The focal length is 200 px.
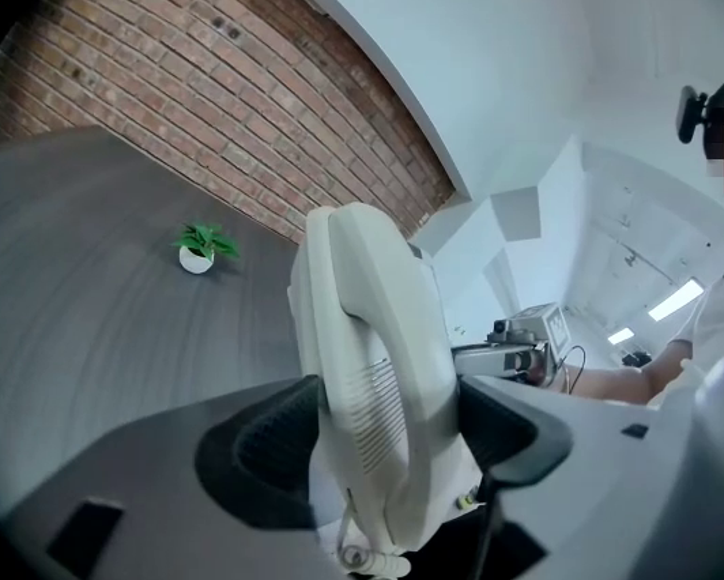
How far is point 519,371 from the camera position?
0.191 m

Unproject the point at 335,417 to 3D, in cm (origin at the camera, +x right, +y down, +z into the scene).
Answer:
(-1.2, 5.4, 8.0)

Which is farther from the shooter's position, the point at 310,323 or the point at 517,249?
the point at 517,249

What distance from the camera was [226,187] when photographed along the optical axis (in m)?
0.578

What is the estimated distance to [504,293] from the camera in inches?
73.00

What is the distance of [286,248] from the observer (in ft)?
2.300

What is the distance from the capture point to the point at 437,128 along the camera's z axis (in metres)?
0.556

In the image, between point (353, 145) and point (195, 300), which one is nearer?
point (195, 300)

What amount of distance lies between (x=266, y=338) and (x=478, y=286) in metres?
1.648

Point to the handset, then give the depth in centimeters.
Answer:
[419, 376], 7.0 centimeters

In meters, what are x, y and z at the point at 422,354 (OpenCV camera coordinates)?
(0.022, 0.024, 0.072)

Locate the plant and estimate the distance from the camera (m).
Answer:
[199,249], 0.302 m

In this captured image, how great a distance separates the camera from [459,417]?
76 mm

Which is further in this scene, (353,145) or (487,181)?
(487,181)

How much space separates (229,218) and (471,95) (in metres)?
0.933

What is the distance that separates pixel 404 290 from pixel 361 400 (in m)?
0.050

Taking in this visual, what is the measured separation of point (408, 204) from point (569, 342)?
82.7 centimetres

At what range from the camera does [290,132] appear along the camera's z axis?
546 mm

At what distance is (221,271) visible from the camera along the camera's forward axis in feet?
1.275
